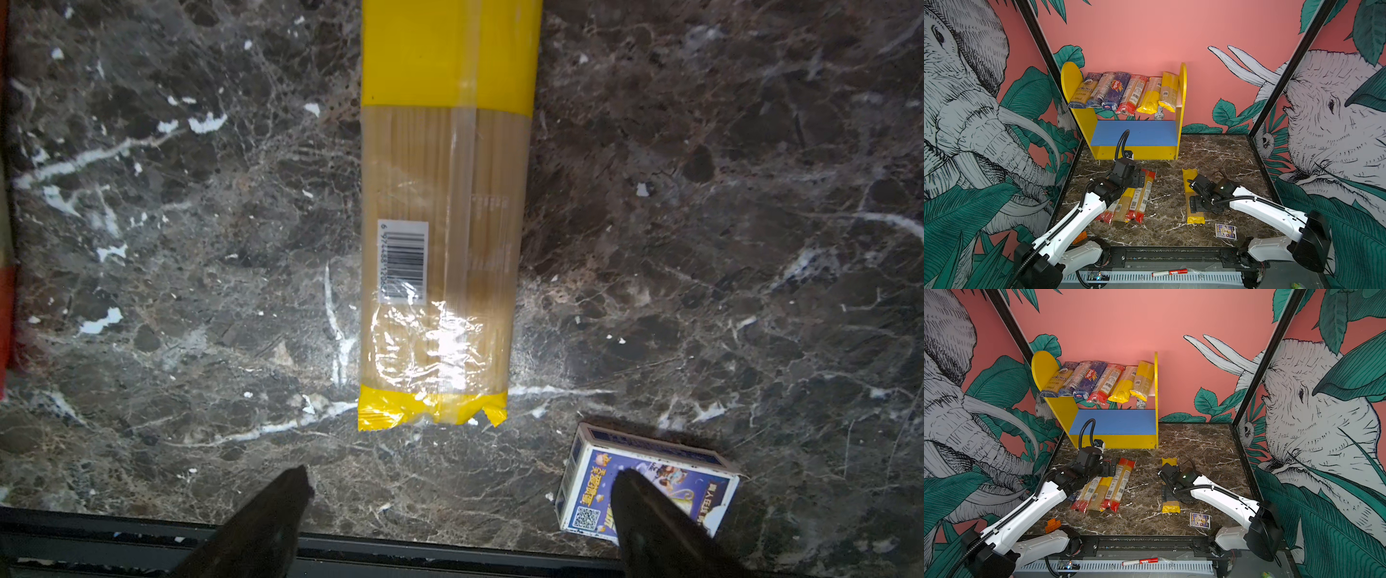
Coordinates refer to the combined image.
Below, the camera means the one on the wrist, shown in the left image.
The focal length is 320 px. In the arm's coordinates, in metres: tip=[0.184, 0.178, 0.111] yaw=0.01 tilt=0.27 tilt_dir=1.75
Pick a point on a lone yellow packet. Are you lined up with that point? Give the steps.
Lone yellow packet: pixel (440, 199)
Where the gripper would land: (465, 368)
Offset right in the image ~ -0.013 m
Offset up in the image ~ 0.079 m
Image right, in the arm's axes = (cos(yaw), sin(yaw)) = (cos(0.01), sin(0.01)) = (1.000, 0.010)
Image up, in the arm's axes = (-sin(yaw), cos(yaw)) = (-0.010, 1.000)
Move = offset right * image right + offset up * image up = -0.013 * (1.000, 0.010) + 0.079 * (-0.010, 1.000) = (-0.014, 0.079) m
Target = tip + move = (0.184, 0.178) + (-0.014, 0.079) = (0.170, 0.257) m
Distance to move = sqrt((-0.014)**2 + 0.079**2) = 0.080 m
Lined up (within 0.02 m)? 0.080 >= 0.02, so no
